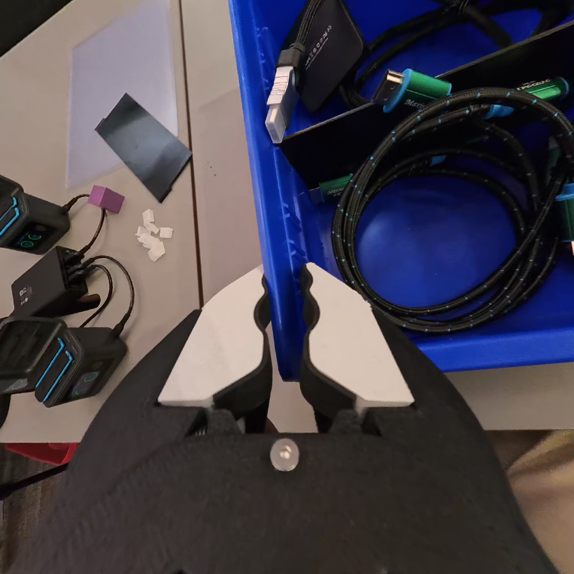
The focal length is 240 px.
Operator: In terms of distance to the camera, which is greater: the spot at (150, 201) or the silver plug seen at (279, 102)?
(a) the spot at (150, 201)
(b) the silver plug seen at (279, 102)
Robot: a
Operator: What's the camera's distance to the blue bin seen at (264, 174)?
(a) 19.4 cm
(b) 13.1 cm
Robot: b
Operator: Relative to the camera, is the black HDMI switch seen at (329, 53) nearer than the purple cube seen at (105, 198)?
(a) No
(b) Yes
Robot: b
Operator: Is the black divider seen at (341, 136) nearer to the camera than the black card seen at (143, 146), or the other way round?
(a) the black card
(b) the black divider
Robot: b
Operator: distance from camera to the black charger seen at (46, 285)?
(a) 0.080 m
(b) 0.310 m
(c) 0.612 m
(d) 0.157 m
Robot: b
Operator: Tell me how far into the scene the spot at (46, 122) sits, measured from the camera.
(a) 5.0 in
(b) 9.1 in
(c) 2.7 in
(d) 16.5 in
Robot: d
